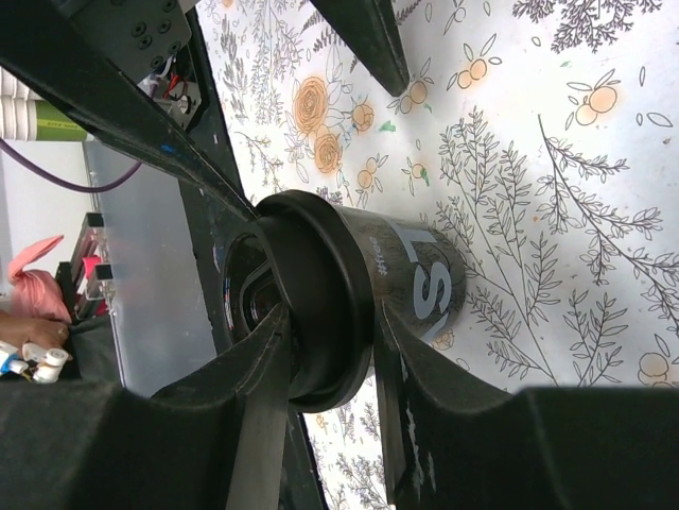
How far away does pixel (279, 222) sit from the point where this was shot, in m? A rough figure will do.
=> ~0.15 m
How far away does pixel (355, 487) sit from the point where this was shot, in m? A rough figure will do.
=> ~0.29 m
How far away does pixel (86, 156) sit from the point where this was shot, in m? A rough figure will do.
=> ~0.88 m
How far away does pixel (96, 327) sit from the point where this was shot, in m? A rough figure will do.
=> ~0.92 m
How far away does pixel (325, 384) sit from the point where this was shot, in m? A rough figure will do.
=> ~0.15 m
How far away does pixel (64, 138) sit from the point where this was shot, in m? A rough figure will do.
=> ~0.79 m
